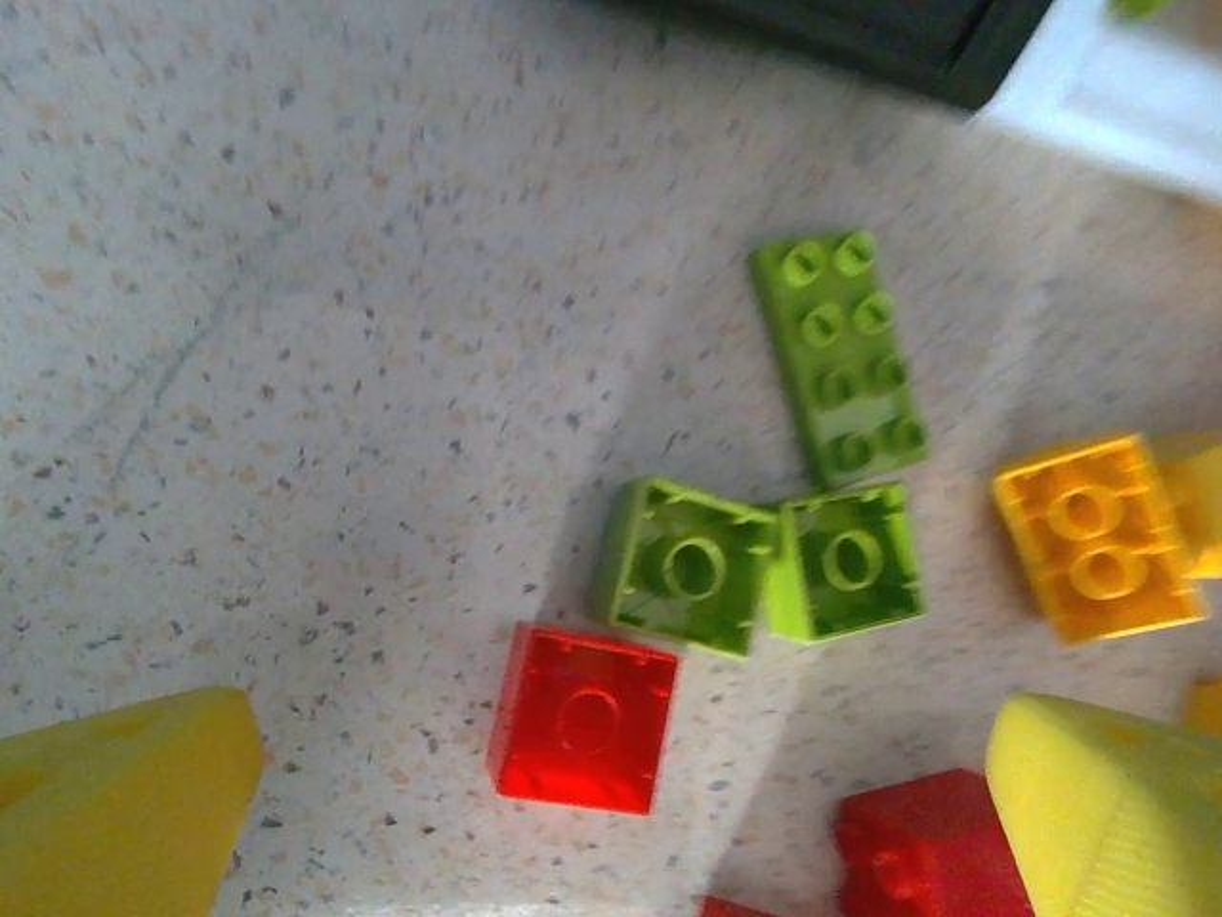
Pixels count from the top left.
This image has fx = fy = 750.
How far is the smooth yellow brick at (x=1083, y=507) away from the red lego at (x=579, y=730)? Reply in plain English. The distance of the smooth yellow brick at (x=1083, y=507) from the red lego at (x=579, y=730) is about 5.4 inches.
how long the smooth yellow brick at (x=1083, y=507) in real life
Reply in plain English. Taking its longest dimension, the smooth yellow brick at (x=1083, y=507) measures about 1.9 inches.
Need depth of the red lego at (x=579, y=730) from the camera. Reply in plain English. Looking through the camera, the red lego at (x=579, y=730) is about 5.7 inches away.
